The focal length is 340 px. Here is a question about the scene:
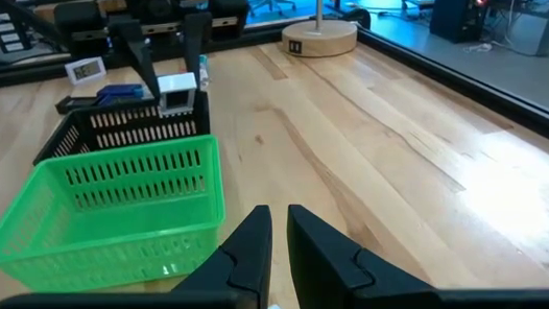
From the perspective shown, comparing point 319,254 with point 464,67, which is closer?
point 319,254

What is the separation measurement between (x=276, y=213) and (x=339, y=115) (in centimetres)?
19.1

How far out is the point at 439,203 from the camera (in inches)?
11.49

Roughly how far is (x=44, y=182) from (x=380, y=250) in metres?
0.273

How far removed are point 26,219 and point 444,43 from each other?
383.9cm

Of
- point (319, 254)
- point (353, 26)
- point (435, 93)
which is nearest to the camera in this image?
point (319, 254)

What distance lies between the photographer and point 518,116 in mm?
393

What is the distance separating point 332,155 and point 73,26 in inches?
11.07

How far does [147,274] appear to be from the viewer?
22.3cm

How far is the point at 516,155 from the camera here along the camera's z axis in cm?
34.3

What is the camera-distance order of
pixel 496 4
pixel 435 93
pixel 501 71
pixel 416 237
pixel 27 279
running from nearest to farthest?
pixel 27 279, pixel 416 237, pixel 435 93, pixel 501 71, pixel 496 4

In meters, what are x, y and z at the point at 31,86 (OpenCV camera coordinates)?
(-0.455, -0.129, 0.608)

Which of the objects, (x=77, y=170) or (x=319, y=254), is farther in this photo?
(x=77, y=170)

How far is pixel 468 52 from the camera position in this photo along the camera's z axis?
3158 mm

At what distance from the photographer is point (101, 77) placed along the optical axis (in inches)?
24.10

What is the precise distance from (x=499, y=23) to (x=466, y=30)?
0.290m

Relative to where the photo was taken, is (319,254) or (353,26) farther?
(353,26)

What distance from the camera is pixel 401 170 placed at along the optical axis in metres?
0.332

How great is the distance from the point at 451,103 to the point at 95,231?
16.87 inches

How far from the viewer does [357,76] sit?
1.754 ft

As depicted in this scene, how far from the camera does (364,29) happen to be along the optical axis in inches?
27.25

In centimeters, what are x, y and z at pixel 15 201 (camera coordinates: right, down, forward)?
(-18.8, 3.4, 23.1)

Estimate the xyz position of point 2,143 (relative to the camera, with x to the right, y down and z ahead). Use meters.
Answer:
(-0.362, -0.015, 0.425)
